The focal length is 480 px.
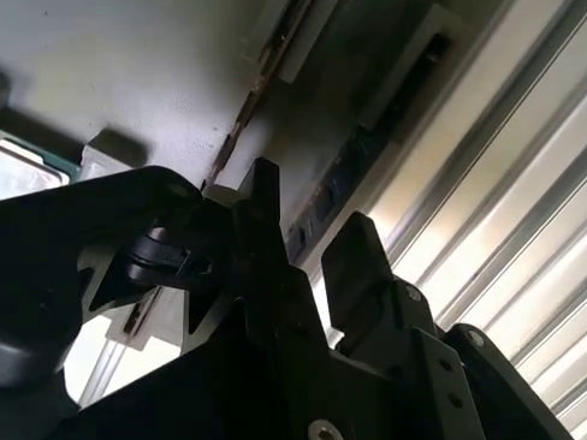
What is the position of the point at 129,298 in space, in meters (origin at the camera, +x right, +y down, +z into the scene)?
(-0.033, 0.016, 0.095)

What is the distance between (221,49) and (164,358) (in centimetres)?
13.6

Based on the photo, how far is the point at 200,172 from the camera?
15.9 cm

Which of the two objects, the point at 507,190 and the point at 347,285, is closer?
the point at 347,285

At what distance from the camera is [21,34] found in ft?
0.46

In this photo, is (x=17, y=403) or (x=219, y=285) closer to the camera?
(x=17, y=403)

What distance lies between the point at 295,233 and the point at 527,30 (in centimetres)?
9.8

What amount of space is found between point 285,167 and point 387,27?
0.174 feet

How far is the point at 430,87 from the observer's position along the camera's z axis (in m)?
0.13

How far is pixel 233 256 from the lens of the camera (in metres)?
0.10

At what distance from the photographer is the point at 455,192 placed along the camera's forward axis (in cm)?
17.4

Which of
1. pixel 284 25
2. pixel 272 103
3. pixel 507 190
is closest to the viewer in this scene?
pixel 284 25

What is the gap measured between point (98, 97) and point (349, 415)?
4.82 inches

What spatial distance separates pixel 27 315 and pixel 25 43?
10.9 cm

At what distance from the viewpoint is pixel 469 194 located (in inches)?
6.86

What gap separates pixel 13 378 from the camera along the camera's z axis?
0.06 m

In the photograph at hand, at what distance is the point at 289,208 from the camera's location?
0.543ft

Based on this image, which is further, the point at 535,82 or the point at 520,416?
the point at 535,82

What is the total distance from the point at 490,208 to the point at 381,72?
6.9cm

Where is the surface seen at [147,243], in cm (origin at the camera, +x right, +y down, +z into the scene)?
(-3.0, 0.5, 9.8)

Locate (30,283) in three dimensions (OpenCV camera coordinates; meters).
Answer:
(-0.039, 0.009, 0.070)

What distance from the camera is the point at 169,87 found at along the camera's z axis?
14.6cm

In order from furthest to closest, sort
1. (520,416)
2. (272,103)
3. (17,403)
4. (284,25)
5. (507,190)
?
(507,190) > (272,103) > (284,25) > (520,416) > (17,403)
